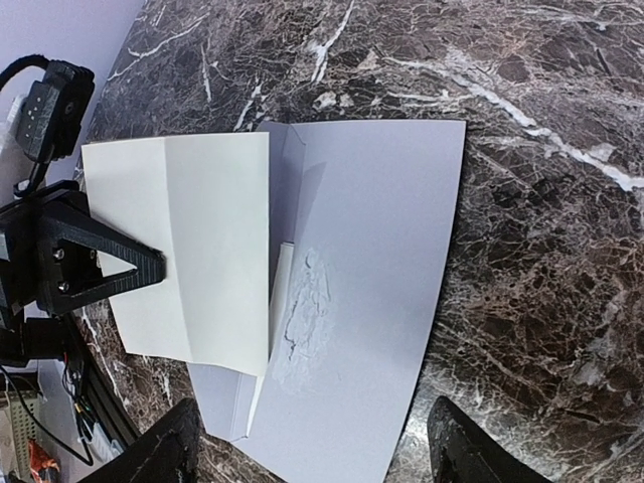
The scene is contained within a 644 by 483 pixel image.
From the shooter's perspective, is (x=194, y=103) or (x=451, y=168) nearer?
(x=451, y=168)

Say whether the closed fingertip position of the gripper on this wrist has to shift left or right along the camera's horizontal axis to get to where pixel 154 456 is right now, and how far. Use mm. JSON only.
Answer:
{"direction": "left", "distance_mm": 36}

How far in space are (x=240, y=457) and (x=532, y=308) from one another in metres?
0.203

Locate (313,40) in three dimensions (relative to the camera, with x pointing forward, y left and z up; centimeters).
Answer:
(21.3, -0.1, 14.1)

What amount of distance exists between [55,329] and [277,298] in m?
0.408

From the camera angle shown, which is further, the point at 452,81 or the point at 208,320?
the point at 208,320

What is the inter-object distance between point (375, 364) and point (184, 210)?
124mm

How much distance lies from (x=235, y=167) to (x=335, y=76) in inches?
3.54

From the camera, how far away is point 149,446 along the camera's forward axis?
0.212ft

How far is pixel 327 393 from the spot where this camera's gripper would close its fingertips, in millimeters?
84

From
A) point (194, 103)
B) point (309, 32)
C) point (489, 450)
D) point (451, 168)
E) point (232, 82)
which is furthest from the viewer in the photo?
point (194, 103)

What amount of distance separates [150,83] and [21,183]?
0.260m

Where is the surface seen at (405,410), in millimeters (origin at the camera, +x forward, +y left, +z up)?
(149, -44, -80)

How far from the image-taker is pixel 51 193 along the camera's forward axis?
0.544ft

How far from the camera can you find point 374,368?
160 mm

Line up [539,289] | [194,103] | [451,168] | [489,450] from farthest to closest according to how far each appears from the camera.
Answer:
[194,103] > [451,168] > [539,289] > [489,450]

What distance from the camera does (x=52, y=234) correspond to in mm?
150

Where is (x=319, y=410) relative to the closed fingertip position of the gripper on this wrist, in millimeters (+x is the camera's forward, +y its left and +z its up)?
(79, -3, -39)

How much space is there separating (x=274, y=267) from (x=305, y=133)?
0.273 feet

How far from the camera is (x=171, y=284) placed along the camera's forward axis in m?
0.185

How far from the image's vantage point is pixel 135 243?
173mm

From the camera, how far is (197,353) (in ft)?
0.660

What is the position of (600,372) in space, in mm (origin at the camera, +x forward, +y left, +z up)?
(102, -120, -54)

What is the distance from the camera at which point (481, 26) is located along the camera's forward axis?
0.482ft

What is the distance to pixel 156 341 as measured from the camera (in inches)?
7.85

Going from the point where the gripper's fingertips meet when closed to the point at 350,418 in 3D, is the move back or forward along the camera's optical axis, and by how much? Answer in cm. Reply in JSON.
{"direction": "forward", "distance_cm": 6.9}

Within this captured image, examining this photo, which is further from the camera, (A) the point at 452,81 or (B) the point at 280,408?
(B) the point at 280,408
